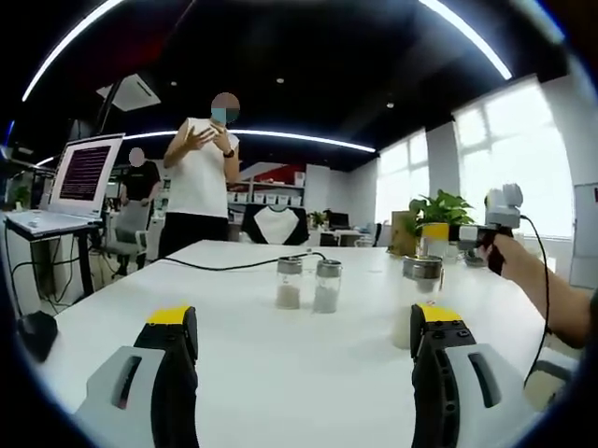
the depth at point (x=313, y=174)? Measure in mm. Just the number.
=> 5249
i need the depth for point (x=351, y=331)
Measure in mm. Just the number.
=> 254
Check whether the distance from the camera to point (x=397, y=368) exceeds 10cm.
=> yes
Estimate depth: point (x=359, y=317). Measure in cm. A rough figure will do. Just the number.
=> 30
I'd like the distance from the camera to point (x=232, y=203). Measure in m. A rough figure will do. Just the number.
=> 4.93
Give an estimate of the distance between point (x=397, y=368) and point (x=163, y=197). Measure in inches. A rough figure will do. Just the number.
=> 235
